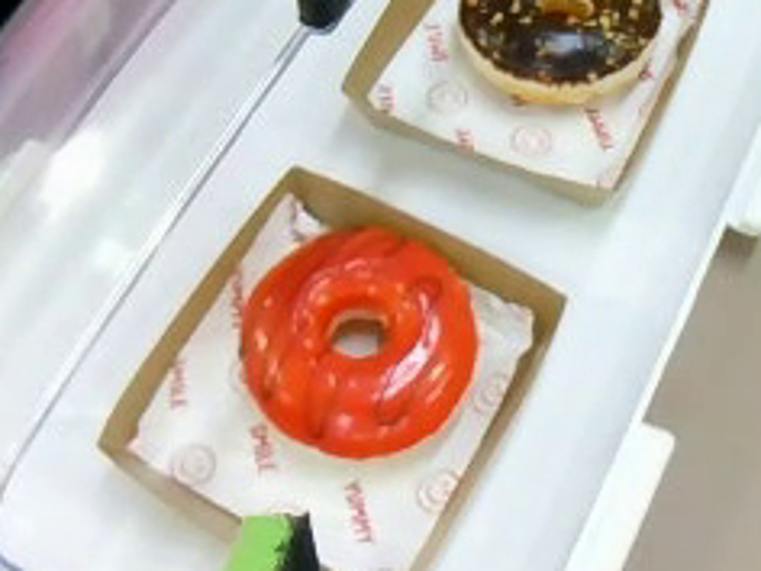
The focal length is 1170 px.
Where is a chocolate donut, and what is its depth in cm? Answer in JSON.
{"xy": [562, 8], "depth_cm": 53.4}
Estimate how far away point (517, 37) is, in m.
0.523
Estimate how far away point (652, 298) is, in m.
0.488
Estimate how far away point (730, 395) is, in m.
0.474
